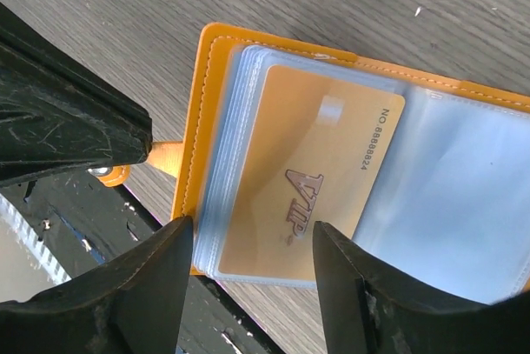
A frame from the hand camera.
**Holding the camera still, in which sideways direction must the card holder at (467, 208) be moved to be centred in the image?**
left

**From the viewpoint of the camera, is the card holder at (467, 208) to the right or left of the gold-tan card?**
right

**vertically in the picture, does the gold-tan card go down or up to reach the card holder at (467, 208)?**
down

